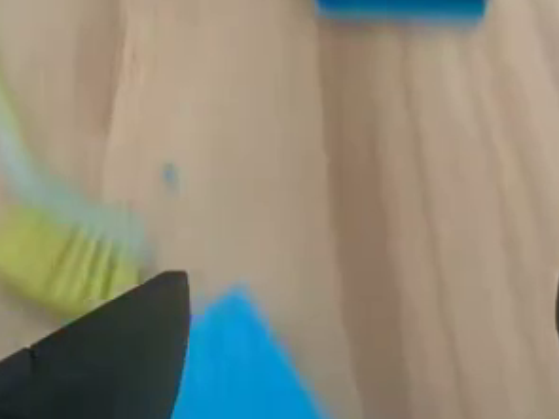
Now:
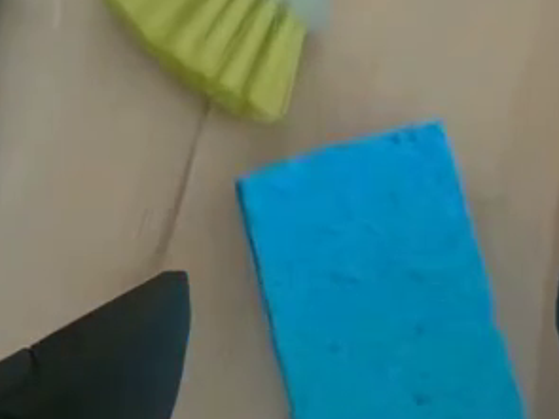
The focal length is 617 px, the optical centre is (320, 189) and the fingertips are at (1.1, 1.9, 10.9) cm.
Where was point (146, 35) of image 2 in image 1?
[31, 293]
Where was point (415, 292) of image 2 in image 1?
[259, 401]
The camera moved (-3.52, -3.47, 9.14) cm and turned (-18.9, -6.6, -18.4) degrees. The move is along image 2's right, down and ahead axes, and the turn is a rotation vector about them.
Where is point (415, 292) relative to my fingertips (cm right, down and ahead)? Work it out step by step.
In image 1: (259, 401)
Lens distortion: small
Corrected for the turn = (259, 401) rotated by (18.9, 6.6, 18.4) degrees = (302, 175)
Disparity in y = 175 - 292 = -117 px
Pixels from centre = 175 - 189 = -14 px
Depth = (focal length · move down - pixels from centre · move ahead) / disparity = (617 · (-3.47) - (-14) · 9.14) / (-117) = (-2140.99 - (-127.96)) / (-117) = -2013.03 / (-117) = 17.2 cm
Right of the camera = (x - centre x) · depth / focal length = (415 - 320) · 17.2 / 617 = 2.6 cm
Down from the camera = (y - centre y) · depth / focal length = (292 - 189) · 17.2 / 617 = 2.9 cm
From the fingertips = (right, down, depth) - fingertips = (2.6, 2.9, 17.2) - (1.1, 1.9, 10.9) = (1.5, 1.0, 6.3) cm
Is that point where the fingertips would close? no
